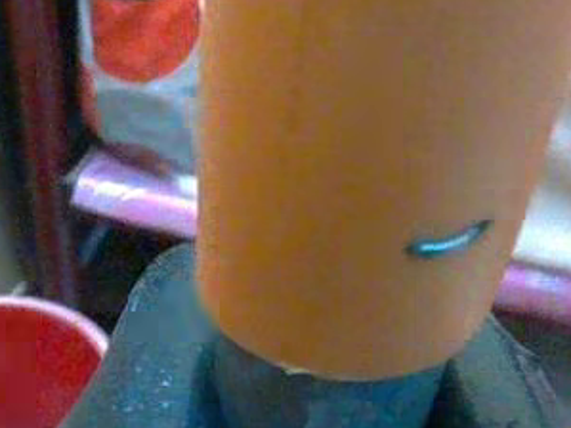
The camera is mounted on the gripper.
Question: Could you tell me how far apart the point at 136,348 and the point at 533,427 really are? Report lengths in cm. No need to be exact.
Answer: Roughly 4 cm

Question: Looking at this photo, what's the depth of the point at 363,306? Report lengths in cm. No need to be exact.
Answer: Roughly 6 cm

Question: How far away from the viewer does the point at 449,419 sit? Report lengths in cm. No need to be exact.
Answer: Roughly 7 cm

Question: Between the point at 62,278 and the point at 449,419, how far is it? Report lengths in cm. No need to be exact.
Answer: Roughly 83 cm

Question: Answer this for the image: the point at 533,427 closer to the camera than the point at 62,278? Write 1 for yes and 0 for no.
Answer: 1

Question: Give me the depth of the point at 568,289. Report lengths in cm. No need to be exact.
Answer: Roughly 75 cm

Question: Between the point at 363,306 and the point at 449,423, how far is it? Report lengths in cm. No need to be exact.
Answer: Roughly 2 cm

